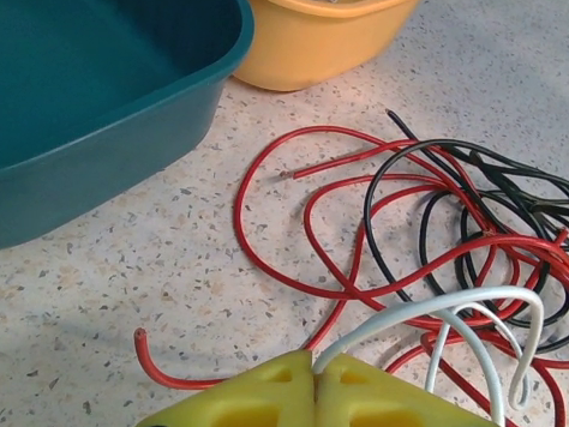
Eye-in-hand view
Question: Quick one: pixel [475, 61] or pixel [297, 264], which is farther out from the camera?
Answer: Pixel [475, 61].

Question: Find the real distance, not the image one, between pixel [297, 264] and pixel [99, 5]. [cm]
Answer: 18.2 cm.

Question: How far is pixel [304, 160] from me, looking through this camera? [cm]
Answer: 24.7 cm.

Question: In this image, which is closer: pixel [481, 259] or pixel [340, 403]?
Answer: Pixel [340, 403].

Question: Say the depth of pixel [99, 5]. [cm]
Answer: 26.1 cm.

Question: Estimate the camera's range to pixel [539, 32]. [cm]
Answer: 40.3 cm.

